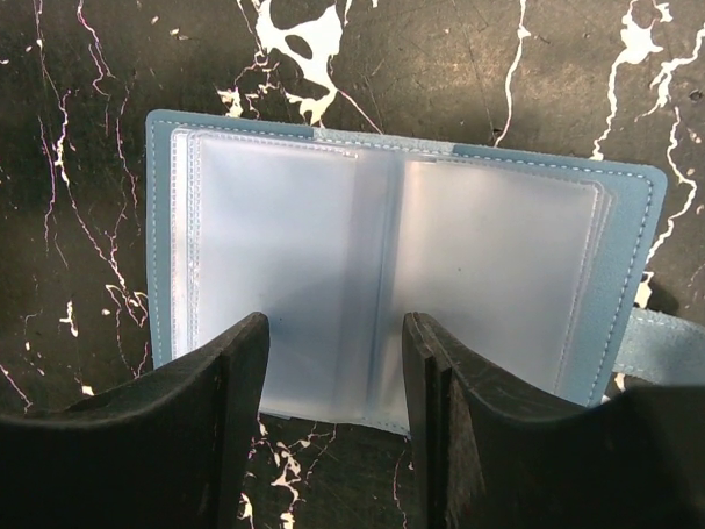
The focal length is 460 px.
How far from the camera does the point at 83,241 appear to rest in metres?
0.180

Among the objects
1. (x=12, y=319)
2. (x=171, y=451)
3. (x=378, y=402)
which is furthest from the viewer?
(x=12, y=319)

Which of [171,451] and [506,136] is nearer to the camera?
[171,451]

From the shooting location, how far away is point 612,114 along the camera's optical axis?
123 mm

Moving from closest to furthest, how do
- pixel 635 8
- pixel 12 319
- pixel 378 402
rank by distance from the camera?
pixel 635 8 → pixel 378 402 → pixel 12 319

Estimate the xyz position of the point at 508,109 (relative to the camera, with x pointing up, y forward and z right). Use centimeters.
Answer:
(4.4, 13.0, 4.4)

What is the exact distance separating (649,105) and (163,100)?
14.9 cm

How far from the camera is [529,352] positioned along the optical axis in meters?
0.138

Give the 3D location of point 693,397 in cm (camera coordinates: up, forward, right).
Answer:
(-1.0, 3.4, 2.6)

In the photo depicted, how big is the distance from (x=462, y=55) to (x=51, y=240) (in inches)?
6.67

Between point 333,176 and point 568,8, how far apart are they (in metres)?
0.077

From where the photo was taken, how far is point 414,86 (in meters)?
0.134

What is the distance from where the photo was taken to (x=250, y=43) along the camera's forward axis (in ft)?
0.469

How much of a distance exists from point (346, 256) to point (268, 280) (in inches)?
1.10

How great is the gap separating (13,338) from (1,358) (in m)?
0.015

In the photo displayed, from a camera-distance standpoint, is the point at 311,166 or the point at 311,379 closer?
the point at 311,166

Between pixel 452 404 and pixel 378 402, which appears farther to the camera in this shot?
pixel 378 402

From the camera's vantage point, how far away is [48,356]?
7.99 inches

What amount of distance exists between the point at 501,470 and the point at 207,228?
0.121 metres

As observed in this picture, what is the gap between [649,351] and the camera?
0.437 feet

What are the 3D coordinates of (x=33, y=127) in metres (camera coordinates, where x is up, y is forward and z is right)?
(0.051, 0.172, -0.120)

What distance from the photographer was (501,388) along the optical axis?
8.2cm

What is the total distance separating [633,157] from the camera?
4.92 inches
